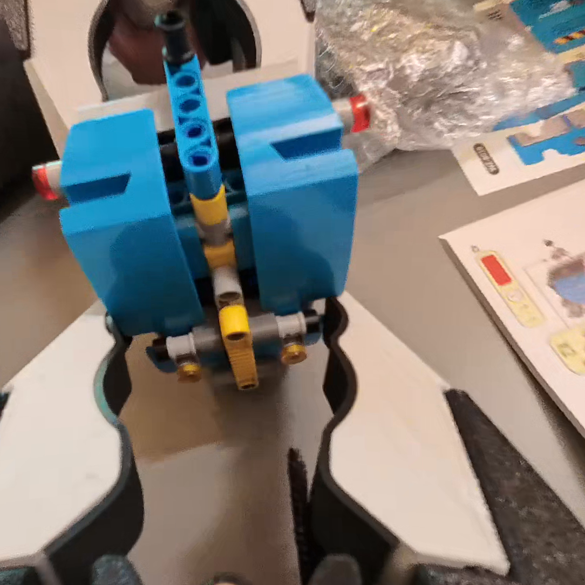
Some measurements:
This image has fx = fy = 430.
(1) What's the camera depth reading for the surface at (277, 106), in mm?
Solution: The surface at (277, 106) lies at roughly 99 mm from the camera.
(2) So how far is the surface at (277, 106) from the surface at (304, 23), in mm?
Solution: Going straight from the surface at (277, 106) to the surface at (304, 23) covers 77 mm.
(3) Check: the surface at (380, 494) nearer than 30 mm to camera?
Solution: no
(4) Straight-line distance, the surface at (261, 279) to the surface at (487, 542), in mm?
Solution: Measured in 3D, the distance from the surface at (261, 279) to the surface at (487, 542) is 72 mm.
(5) Please report how much more distance separates the camera from the surface at (304, 23) than from the surface at (261, 279). I need it in mm.
Solution: The distance from the camera to the surface at (304, 23) exceeds that to the surface at (261, 279) by 45 mm.
(6) What's the distance between the surface at (428, 416) and the surface at (380, 494), in mm?
Solution: The direct distance between the surface at (428, 416) and the surface at (380, 494) works out to 22 mm.
(7) Where along the depth axis is the surface at (428, 416), counting from the camera, in mm?
Solution: In this image, the depth of the surface at (428, 416) is roughly 86 mm.
